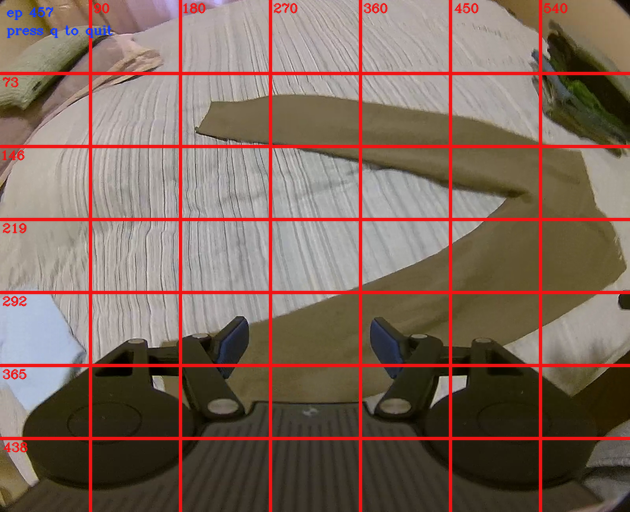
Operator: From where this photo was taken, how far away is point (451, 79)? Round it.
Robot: Approximately 54 centimetres.
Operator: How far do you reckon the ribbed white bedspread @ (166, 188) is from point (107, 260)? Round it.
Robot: About 17 centimetres.
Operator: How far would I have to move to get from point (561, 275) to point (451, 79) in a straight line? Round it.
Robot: Around 48 centimetres, point to point.
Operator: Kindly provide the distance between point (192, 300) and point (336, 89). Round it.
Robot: About 48 centimetres, straight-line.
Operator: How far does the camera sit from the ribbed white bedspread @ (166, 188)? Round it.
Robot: I'd estimate 46 centimetres.
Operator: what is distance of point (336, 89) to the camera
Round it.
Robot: Maybe 53 centimetres.
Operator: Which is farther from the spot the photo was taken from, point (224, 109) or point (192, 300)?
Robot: Point (224, 109), it's more distant.
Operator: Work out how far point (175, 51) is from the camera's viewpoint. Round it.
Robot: It's about 68 centimetres away.
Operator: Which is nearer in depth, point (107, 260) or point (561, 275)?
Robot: I'd say point (561, 275).
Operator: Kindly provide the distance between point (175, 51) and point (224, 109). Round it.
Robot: I get 43 centimetres.
